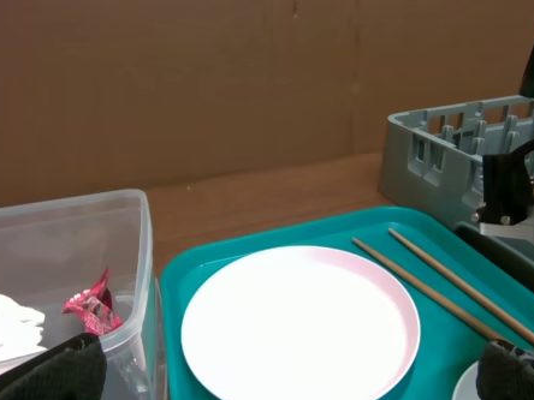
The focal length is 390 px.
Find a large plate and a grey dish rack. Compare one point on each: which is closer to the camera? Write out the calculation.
Large plate: at (298, 330), depth ≈ 31.6 cm
Grey dish rack: at (435, 151), depth ≈ 43.6 cm
Comparison: 31.6 < 43.6
Closer to the camera: large plate
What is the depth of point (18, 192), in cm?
54.1
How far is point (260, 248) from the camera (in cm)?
42.3
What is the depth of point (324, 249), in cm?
38.2
